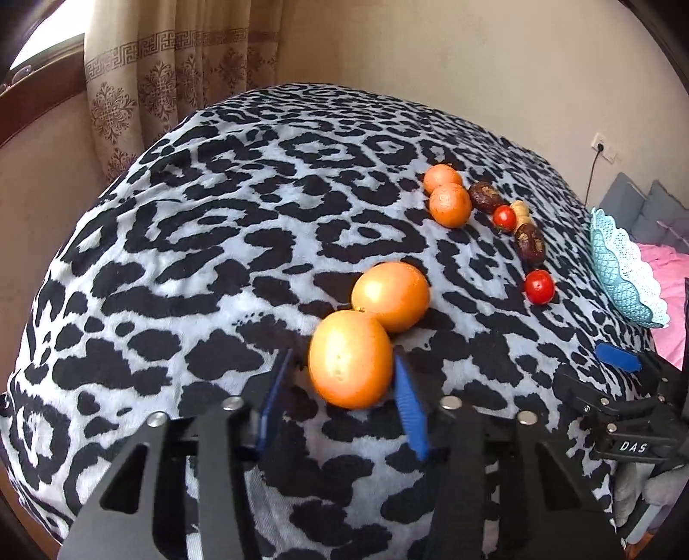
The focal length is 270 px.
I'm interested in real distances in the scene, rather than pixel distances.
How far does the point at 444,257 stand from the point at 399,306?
0.290ft

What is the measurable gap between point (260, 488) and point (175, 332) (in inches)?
3.44

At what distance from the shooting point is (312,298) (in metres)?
0.147

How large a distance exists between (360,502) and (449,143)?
43.8 cm

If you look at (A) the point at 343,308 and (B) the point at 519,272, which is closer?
(A) the point at 343,308

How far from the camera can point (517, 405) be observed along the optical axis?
0.405ft

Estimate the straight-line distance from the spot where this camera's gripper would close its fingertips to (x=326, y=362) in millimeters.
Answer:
26

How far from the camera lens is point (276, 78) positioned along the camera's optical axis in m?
0.878

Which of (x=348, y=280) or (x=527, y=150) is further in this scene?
(x=527, y=150)

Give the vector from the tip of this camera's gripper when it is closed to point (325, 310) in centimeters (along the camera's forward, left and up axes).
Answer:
(1.4, 0.8, 2.1)

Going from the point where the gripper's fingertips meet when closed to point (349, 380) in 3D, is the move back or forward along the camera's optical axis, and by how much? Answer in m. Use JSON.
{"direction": "back", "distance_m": 0.030}

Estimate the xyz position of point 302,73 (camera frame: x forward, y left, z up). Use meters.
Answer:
(0.850, 0.166, 0.891)

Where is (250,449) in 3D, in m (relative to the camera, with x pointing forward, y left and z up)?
(0.061, 0.025, -0.046)

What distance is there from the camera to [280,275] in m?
0.153

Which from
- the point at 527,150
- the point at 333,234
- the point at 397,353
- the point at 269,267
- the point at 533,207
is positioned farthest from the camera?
the point at 527,150

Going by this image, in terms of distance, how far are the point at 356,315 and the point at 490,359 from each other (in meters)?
0.095

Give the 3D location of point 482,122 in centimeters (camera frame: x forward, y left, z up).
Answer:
(82.8, -58.1, 67.1)

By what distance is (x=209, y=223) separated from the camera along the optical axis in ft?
0.555

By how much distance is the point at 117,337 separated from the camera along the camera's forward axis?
0.105 metres

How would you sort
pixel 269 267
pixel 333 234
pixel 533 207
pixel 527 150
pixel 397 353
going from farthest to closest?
pixel 527 150 > pixel 533 207 > pixel 333 234 > pixel 269 267 > pixel 397 353

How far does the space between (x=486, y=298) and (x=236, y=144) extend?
0.275m

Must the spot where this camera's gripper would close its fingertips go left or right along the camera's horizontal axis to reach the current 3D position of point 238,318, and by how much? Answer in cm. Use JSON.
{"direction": "left", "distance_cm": 5.4}

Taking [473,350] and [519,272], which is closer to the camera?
[473,350]

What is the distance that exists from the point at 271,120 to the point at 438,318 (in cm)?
30.2

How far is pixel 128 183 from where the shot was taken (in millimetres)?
172

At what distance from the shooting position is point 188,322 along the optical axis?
123mm

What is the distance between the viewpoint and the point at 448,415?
0.225 feet
